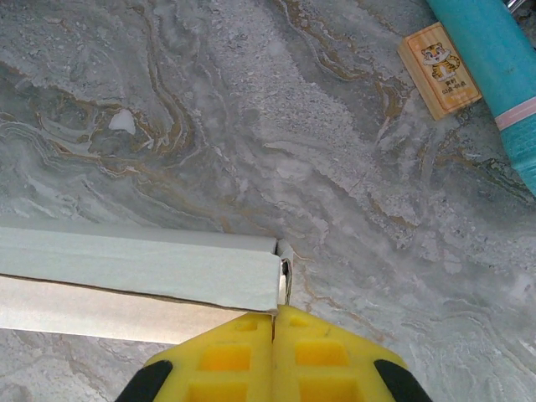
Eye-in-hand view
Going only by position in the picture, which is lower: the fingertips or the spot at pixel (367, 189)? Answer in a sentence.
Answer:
The fingertips are lower in the picture.
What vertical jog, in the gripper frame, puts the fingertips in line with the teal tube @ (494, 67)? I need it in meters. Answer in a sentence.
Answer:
Move 0.061 meters up.
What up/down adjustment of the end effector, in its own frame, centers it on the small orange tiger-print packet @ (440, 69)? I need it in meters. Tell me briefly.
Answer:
Target offset 0.059 meters up.
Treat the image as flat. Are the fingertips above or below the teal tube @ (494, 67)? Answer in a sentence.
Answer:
In the image, the fingertips are below the teal tube @ (494, 67).
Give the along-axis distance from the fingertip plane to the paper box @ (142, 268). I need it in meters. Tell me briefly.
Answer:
About 0.017 meters.
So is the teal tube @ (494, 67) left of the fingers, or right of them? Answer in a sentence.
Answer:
It's right for the teal tube @ (494, 67).
